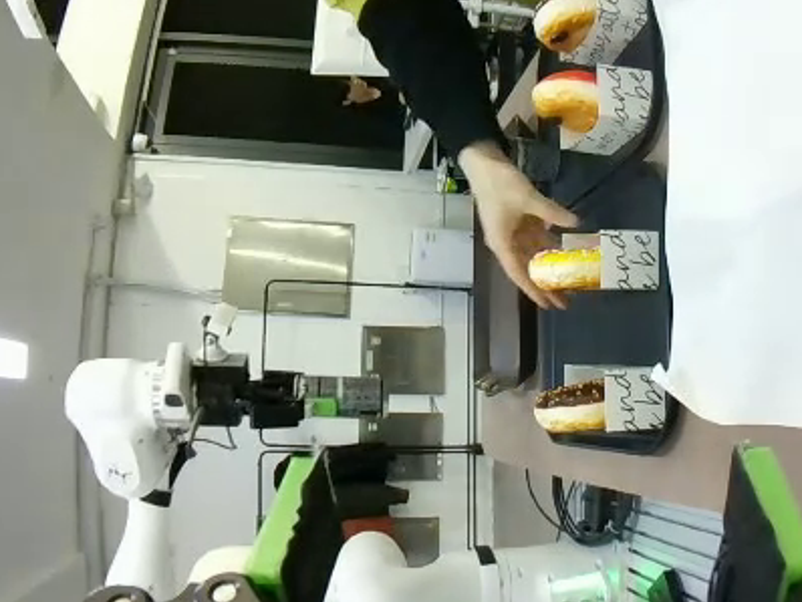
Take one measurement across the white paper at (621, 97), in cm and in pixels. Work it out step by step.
True size ≈ 9.3 cm
Opposite edges: (588, 151), (639, 69)
Apparent size = √((639 - 588)² + (151 - 69)²) = 97 px
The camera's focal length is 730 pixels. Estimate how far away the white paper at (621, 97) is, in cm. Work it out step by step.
Distance = focal length · true size / apparent size = 730 · 9.3 / 97 = 70.0 cm
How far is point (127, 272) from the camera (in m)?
3.886
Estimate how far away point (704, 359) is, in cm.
48.1
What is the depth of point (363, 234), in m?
4.215
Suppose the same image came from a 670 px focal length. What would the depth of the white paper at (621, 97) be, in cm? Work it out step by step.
Distance = focal length · true size / apparent size = 670 · 9.3 / 97 = 64.2 cm
